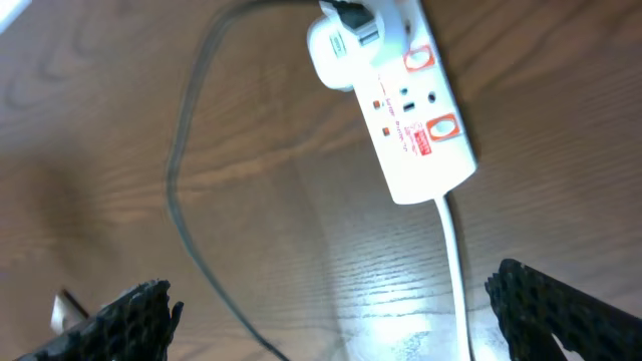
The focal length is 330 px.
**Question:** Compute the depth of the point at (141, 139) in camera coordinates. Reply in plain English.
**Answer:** Looking through the camera, the point at (141, 139) is about 40.4 centimeters away.

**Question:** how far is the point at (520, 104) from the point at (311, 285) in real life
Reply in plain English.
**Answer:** The point at (520, 104) lies at a distance from the point at (311, 285) of about 24.3 centimeters.

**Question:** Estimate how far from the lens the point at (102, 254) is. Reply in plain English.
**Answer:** The estimated depth of the point at (102, 254) from the camera is 47.0 centimeters.

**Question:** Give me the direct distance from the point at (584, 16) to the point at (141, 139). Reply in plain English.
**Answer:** The point at (141, 139) lies at a distance from the point at (584, 16) of about 44.5 centimeters.

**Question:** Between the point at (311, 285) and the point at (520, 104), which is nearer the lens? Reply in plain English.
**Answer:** Between the point at (520, 104) and the point at (311, 285), the one closer to the camera is the point at (520, 104).

